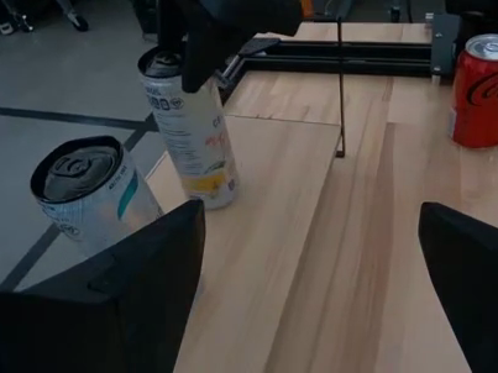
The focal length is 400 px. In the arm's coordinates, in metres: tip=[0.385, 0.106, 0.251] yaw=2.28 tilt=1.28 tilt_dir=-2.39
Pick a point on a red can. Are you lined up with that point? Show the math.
Red can: at (491, 63)
Going straight down, the gripper lands: below the image
Offset right in the image ≈ 0.181 m
Offset up in the image ≈ 0.303 m
Image right, in the arm's axes = (cos(yaw), sin(yaw)) = (cos(2.28), sin(2.28)) = (-0.651, 0.759)
Image up, in the arm's axes = (-sin(yaw), cos(yaw)) = (-0.759, -0.651)
Move = offset right × image right + offset up × image up = 0.181 × (-0.651, 0.759) + 0.303 × (-0.759, -0.651) = (-0.348, -0.060) m
Target = tip + move = (0.385, 0.106) + (-0.348, -0.060) = (0.037, 0.046) m
Distance to move = √((-0.348)² + (-0.060)²) = 0.353 m
Lined up (within 0.02 m)? 0.353 ≥ 0.02, so no
